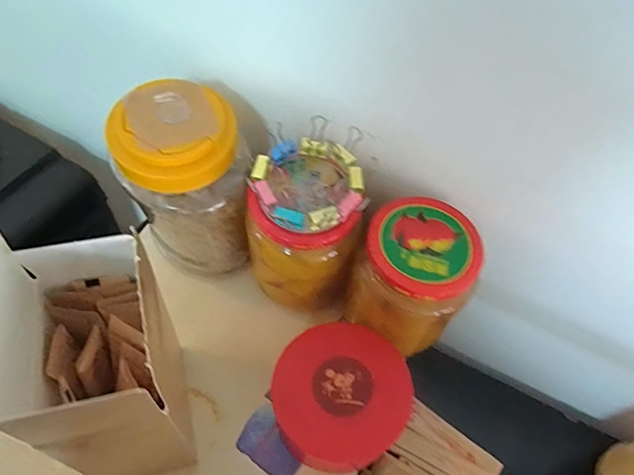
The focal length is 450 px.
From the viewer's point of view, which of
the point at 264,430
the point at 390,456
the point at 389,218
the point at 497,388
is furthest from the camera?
the point at 497,388

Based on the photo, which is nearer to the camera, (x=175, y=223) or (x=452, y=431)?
(x=175, y=223)

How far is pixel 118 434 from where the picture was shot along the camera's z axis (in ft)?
0.79

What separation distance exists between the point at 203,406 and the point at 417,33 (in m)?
0.65

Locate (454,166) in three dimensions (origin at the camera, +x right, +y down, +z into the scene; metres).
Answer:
(0.238, -0.120, 0.775)

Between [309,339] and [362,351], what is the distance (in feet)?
0.14

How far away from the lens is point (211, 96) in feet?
1.08

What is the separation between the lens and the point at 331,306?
0.42 m

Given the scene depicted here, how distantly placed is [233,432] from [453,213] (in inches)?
9.78

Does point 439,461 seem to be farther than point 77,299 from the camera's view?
Yes

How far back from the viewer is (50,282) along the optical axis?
0.28 metres

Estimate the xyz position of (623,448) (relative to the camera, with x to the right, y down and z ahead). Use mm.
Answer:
(289, 198, 401)

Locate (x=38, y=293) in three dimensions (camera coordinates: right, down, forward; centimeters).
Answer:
(-16.4, 3.4, 26.9)

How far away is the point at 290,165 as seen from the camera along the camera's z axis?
0.35 meters

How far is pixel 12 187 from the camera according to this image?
485mm

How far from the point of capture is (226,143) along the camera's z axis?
32.3cm

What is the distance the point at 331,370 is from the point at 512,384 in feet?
0.91

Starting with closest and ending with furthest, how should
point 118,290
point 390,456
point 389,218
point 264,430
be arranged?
point 118,290 < point 389,218 < point 264,430 < point 390,456

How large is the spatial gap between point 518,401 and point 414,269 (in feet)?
0.97

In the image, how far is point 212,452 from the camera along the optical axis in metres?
0.35

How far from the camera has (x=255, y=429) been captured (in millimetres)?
365

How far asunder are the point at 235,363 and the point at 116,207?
283 mm

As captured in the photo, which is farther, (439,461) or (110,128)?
(439,461)
